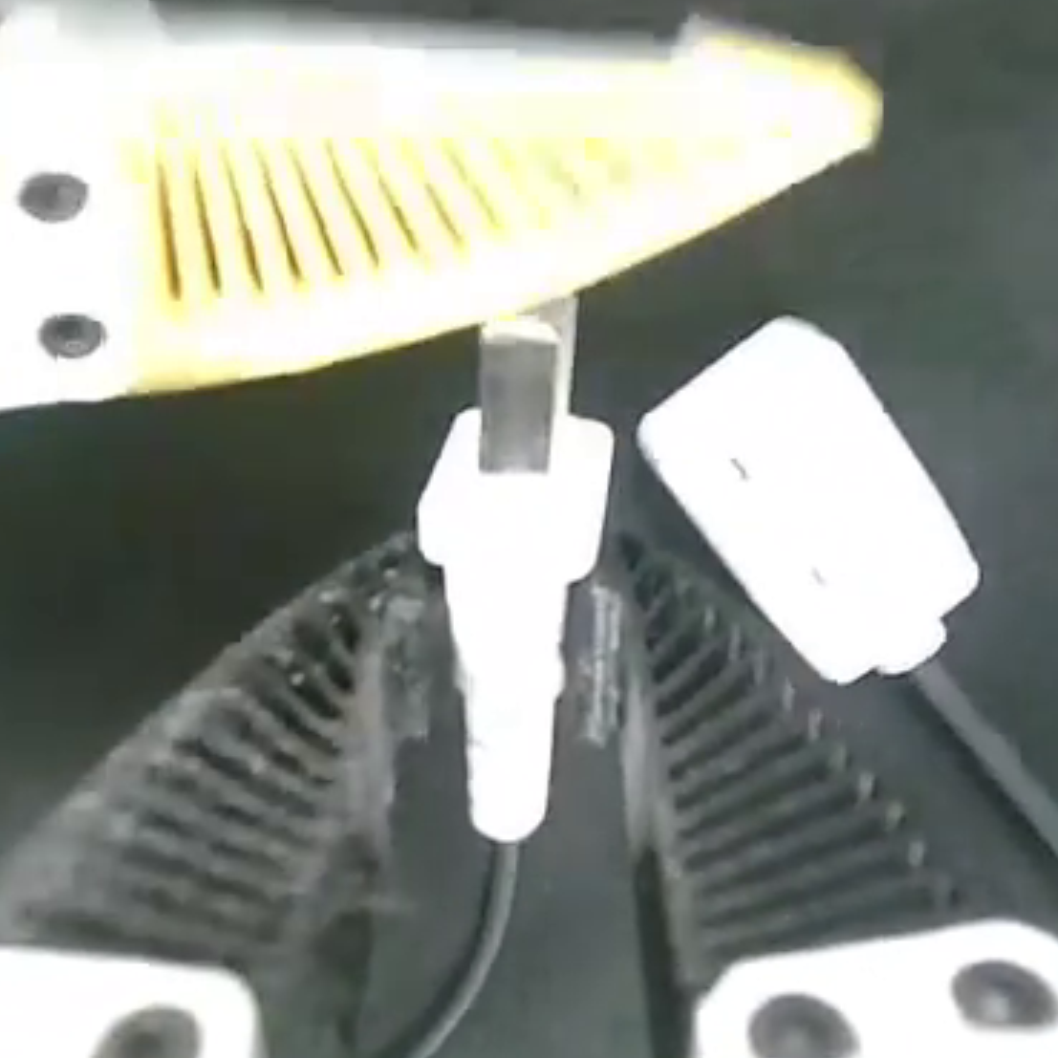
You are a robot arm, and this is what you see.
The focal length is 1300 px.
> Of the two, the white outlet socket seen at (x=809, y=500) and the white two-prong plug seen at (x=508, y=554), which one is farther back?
the white outlet socket
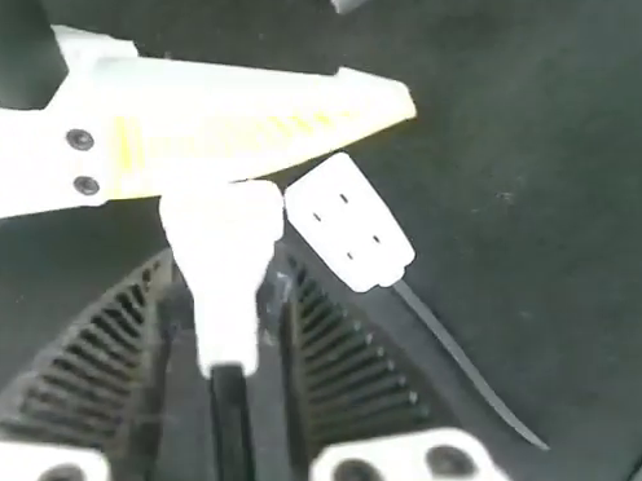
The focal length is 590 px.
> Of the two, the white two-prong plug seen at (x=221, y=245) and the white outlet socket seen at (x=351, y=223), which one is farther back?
the white outlet socket
